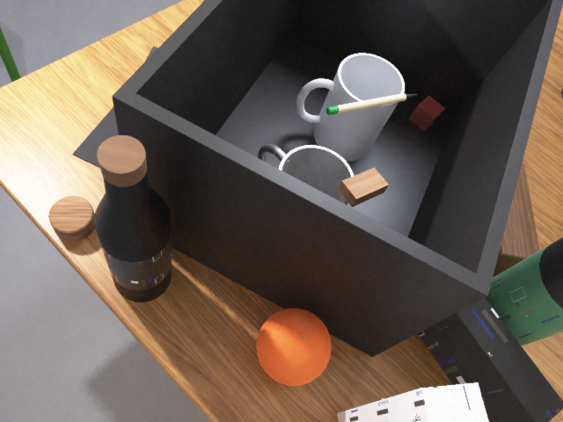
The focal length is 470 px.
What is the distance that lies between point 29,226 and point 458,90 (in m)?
1.28

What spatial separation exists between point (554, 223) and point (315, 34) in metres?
0.43

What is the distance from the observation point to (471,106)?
0.62 m

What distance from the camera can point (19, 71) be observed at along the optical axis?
1670mm

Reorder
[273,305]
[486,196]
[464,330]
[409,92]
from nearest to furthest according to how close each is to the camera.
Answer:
[486,196] < [464,330] < [273,305] < [409,92]

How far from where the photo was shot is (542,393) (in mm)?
441

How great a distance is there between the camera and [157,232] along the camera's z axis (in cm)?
37.7

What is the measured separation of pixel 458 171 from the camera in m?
0.52

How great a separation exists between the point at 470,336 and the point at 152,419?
1.04 m

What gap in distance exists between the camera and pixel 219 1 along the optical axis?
408 mm

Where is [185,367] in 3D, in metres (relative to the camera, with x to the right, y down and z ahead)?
(-0.096, 0.157, 0.473)

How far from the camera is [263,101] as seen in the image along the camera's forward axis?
2.128 feet

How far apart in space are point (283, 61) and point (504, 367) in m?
0.49

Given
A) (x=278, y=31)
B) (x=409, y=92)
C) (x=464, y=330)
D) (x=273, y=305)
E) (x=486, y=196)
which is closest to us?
(x=486, y=196)

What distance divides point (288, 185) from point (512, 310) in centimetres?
28.2

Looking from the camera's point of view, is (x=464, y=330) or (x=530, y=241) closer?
(x=464, y=330)

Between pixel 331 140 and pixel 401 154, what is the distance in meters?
0.12

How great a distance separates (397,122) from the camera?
679 mm

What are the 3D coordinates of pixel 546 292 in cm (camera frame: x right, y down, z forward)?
(23.6, 7.2, 42.0)

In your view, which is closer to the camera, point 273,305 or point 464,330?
point 464,330

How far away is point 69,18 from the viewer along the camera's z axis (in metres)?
1.83

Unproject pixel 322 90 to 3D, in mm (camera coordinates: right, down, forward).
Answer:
(59, -174, 680)
